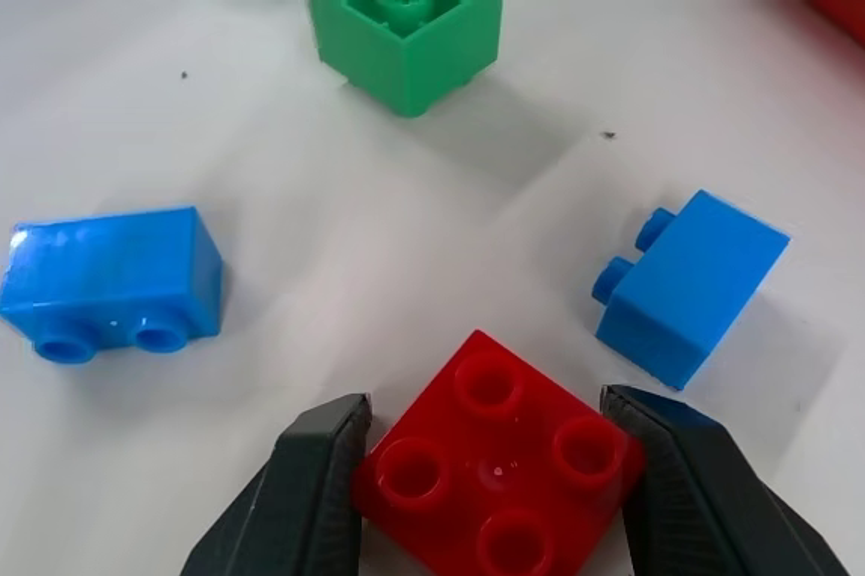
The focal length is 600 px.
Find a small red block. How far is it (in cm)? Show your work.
Pixel: (502, 487)
Opposite edges: (409, 407), (587, 560)
Size in the image = √((587 − 409)² + (560 − 407)²) = 235 px
Real size ≈ 3.2 cm
Distance from the camera = focal length × real size / size in the image = 600 × 3.2 / 235 = 8.2 cm
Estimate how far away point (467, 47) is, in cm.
14.0
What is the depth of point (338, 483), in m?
0.08
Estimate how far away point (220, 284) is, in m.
0.12
